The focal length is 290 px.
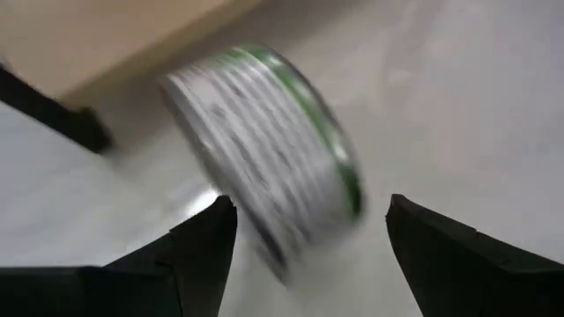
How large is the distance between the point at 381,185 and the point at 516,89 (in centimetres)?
12.5

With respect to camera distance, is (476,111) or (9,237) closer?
(9,237)

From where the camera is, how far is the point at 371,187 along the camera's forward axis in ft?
0.546

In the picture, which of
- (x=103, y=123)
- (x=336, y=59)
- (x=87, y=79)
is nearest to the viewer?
(x=87, y=79)

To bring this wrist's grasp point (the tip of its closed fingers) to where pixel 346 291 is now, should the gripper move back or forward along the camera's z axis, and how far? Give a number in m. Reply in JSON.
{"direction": "forward", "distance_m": 0.038}

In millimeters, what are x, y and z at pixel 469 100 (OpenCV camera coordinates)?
(123, -41, 189)

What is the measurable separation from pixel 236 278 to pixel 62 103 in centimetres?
11.9

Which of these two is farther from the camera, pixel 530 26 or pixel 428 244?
pixel 530 26

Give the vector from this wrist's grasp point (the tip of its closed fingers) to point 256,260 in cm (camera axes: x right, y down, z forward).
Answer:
(-2.5, 3.2, 3.9)

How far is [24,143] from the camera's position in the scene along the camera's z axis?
0.157m

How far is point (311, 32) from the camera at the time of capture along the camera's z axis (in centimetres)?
19.7

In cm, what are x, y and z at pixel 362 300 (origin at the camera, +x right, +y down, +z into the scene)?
(4.0, 7.2, 14.7)

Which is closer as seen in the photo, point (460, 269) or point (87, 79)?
point (460, 269)

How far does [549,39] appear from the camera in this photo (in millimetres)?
211

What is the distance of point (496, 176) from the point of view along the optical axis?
0.571 feet

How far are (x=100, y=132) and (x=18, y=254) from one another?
71 mm

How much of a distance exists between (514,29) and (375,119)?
0.455 feet

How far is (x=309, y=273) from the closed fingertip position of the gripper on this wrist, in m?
0.056

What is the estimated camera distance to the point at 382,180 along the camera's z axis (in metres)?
0.168

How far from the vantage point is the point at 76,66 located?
0.432 ft

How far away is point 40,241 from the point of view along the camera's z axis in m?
0.143

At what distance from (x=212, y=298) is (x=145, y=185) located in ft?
0.322

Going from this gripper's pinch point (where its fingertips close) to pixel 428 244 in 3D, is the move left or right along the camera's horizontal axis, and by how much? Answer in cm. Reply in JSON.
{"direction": "right", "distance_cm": 3.0}

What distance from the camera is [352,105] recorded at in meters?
0.182

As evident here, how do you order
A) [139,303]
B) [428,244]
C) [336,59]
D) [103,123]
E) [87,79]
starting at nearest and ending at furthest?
[139,303] → [428,244] → [87,79] → [103,123] → [336,59]

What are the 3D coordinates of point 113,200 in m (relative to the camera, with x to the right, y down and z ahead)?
(-0.092, 0.021, 0.153)

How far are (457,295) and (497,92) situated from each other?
0.180 metres
